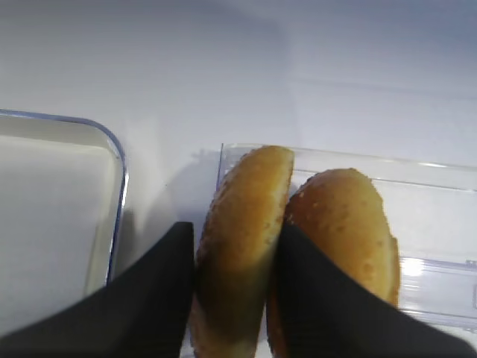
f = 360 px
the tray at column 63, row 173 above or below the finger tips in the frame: Above
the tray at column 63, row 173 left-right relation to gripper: Left
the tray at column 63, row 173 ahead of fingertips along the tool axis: 9.8 cm
